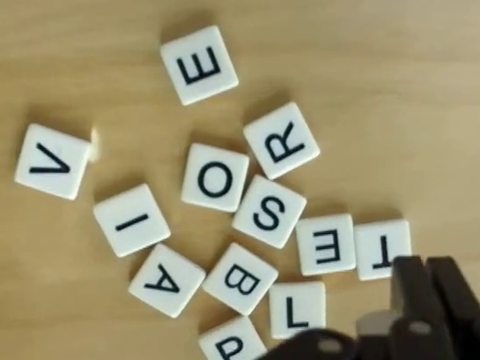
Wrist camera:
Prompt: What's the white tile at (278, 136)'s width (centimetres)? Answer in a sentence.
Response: The width across the white tile at (278, 136) works out to 1.9cm.

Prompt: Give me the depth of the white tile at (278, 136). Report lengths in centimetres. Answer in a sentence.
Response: From the viewpoint of this photo, the white tile at (278, 136) is 20.2cm away.

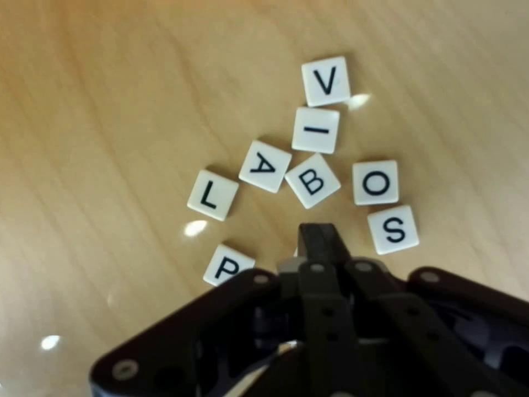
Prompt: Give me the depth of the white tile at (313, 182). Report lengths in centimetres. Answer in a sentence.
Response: From the viewpoint of this photo, the white tile at (313, 182) is 17.9cm away.

